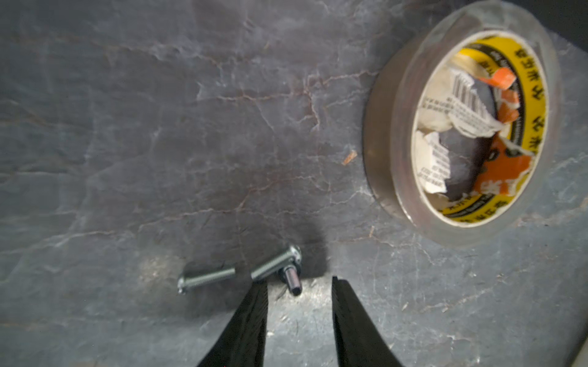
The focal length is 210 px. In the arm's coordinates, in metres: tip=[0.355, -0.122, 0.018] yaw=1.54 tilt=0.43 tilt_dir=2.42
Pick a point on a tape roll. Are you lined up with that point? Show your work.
Tape roll: pixel (491, 31)
Where the gripper would land: (295, 290)
Error right in the image: about 0.077 m
Error up in the image: about 0.107 m
Image right, in the arm's axes = (cos(yaw), sin(yaw)) = (cos(1.54), sin(1.54)) = (0.031, 1.000)
Image up, in the arm's axes = (-sin(yaw), cos(yaw)) = (-1.000, 0.031)
Move = error right * image right + error up * image up = 0.077 * (0.031, 1.000) + 0.107 * (-1.000, 0.031) = (-0.105, 0.080) m
Target = tip + move = (0.355, -0.122) + (-0.105, 0.080) = (0.250, -0.042) m
Length of the move = sqrt((-0.105)^2 + 0.080^2) = 0.132 m
Lined up (within 0.02 m)? 0.132 >= 0.02, so no
